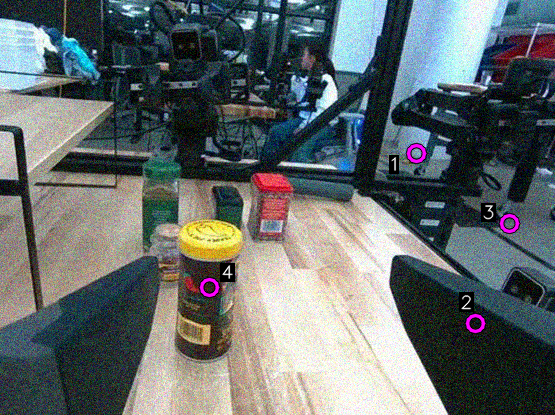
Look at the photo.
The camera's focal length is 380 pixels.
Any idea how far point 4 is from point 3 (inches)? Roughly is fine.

~135 inches

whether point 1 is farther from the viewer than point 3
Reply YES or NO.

YES

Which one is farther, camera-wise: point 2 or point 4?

point 4

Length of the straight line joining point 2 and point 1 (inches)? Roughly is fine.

~165 inches

